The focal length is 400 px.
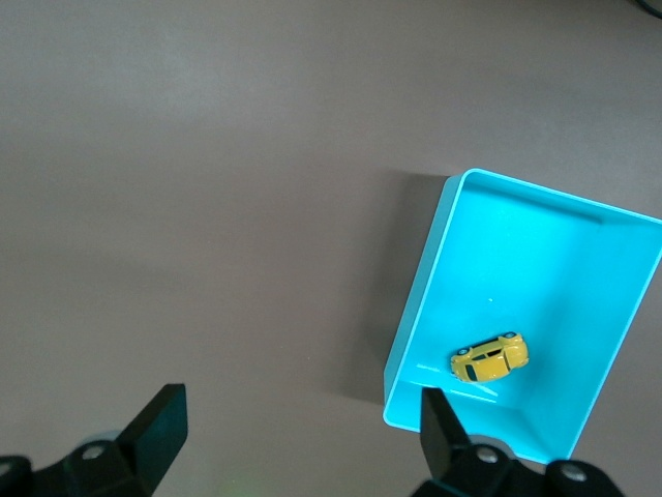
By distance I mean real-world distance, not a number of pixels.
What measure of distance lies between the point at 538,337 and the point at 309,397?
338 mm

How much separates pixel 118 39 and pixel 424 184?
0.428m

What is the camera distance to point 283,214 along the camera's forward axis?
0.536 metres

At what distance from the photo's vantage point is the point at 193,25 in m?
0.491

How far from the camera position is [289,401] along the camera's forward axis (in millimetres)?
592

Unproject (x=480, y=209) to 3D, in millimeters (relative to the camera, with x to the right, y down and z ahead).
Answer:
(194, -53, 528)

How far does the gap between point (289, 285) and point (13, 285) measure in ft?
1.291

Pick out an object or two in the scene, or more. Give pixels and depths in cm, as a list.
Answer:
- bin (419, 295): 46.1 cm

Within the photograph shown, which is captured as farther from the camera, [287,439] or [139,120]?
[287,439]

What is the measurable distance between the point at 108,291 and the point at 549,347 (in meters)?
0.625

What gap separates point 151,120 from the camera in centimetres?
51.5

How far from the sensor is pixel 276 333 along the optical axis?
1.871 feet

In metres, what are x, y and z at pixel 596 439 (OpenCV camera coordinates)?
(0.394, 0.284, 0.594)

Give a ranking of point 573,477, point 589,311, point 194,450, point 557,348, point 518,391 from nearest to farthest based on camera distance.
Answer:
point 573,477, point 589,311, point 557,348, point 518,391, point 194,450

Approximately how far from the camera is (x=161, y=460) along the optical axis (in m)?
0.128

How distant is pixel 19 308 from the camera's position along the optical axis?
0.571 m

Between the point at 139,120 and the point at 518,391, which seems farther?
the point at 518,391

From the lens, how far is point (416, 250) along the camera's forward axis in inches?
21.32
